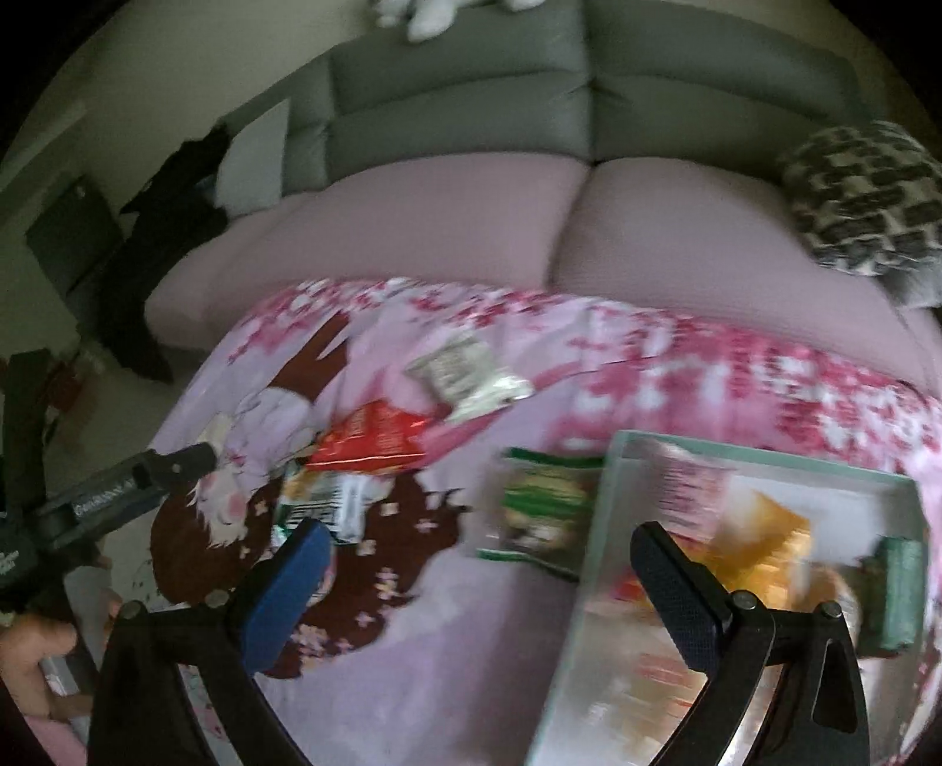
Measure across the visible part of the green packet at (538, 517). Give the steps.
True size ~ 6.4 cm
Opposite edges: (528, 560), (553, 455)
Size in the image = sqrt((553 - 528)**2 + (560 - 455)**2) = 108 px
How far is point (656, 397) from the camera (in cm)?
24.2
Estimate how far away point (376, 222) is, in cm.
52.9
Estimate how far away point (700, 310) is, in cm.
29.4
